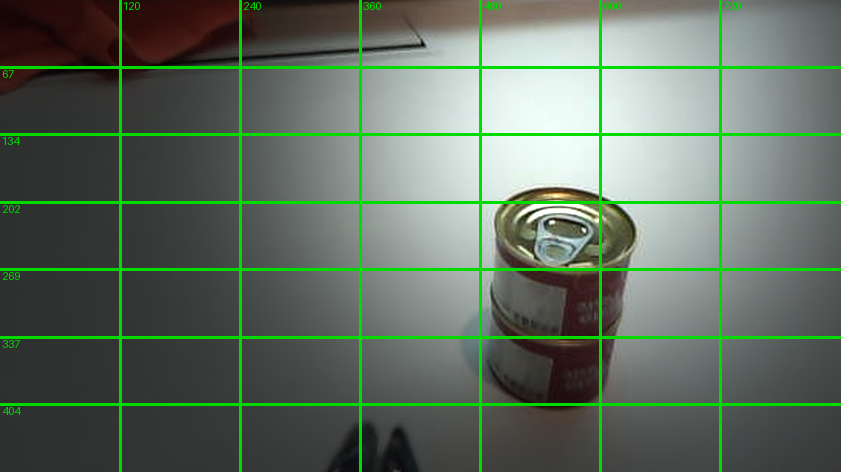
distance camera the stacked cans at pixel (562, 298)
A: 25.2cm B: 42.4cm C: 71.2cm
A: 25.2cm
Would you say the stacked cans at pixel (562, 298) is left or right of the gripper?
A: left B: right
B: right
